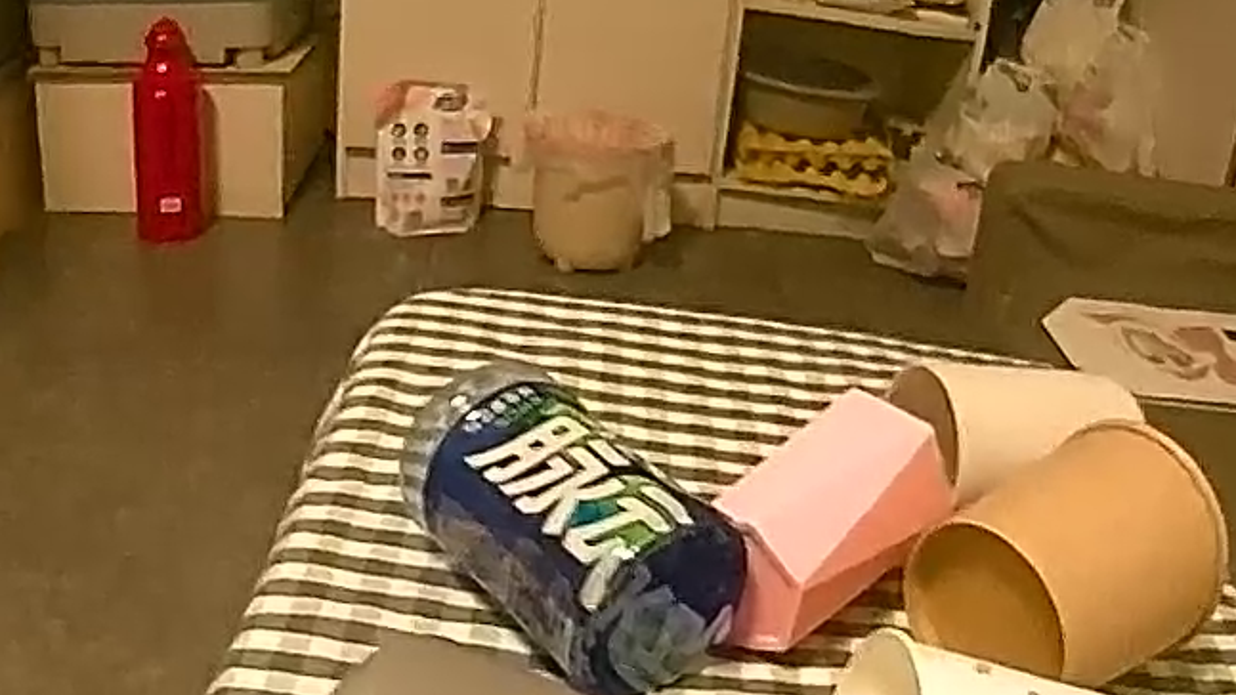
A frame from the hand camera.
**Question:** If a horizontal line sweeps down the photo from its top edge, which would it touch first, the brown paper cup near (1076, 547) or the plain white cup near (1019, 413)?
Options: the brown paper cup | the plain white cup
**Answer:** the plain white cup

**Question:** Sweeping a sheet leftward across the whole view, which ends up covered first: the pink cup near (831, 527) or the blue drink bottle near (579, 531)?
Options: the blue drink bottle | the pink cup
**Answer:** the pink cup

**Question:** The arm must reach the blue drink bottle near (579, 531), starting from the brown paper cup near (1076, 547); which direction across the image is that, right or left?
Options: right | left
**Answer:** left

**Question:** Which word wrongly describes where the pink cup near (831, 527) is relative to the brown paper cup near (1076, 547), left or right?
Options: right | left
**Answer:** right

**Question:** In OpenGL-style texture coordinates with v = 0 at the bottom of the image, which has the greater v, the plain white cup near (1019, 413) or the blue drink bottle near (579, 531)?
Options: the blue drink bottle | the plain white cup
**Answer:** the plain white cup

